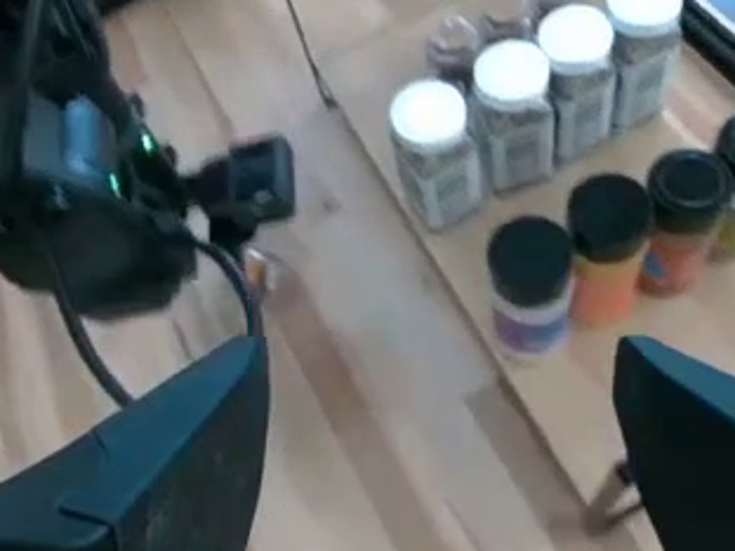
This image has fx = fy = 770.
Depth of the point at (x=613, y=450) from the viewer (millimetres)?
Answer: 450mm
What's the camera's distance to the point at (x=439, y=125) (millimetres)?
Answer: 443mm
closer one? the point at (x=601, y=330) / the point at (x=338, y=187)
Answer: the point at (x=601, y=330)
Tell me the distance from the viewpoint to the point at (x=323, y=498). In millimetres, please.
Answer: 514mm
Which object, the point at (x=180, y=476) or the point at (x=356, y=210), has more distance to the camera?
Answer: the point at (x=356, y=210)
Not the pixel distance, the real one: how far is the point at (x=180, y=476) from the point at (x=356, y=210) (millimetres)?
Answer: 541mm
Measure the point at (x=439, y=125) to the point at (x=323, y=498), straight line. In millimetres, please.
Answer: 256mm
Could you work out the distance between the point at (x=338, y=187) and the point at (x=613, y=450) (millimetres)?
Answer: 296mm
